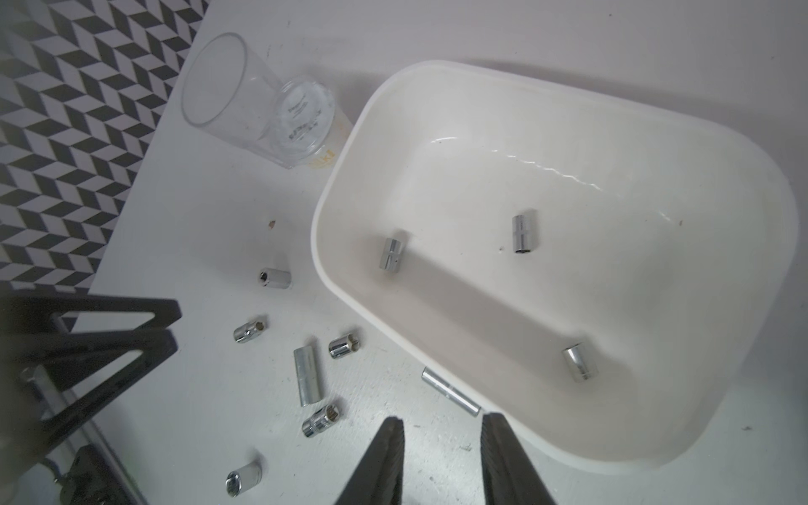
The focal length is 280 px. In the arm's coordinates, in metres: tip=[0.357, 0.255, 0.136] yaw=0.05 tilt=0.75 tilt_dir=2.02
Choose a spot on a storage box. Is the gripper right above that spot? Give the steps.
Storage box: at (568, 131)
Spot straight below the gripper: (465, 388)
Error right in the image: about 0.064 m
Error up in the image: about 0.139 m
Image right, in the arm's axes = (cos(yaw), sin(yaw)) = (cos(0.05), sin(0.05)) = (0.999, 0.050)
Image up, in the arm's axes = (-sin(yaw), cos(yaw)) = (-0.050, 0.999)
Move = error right * image right + error up * image up = 0.064 * (0.999, 0.050) + 0.139 * (-0.050, 0.999) = (0.057, 0.142) m
New position = tip + move = (0.357, 0.255) + (0.057, 0.142) = (0.414, 0.397) m
Distance to move = sqrt(0.057^2 + 0.142^2) = 0.153 m
Lined up (within 0.02 m)? 0.153 >= 0.02, so no
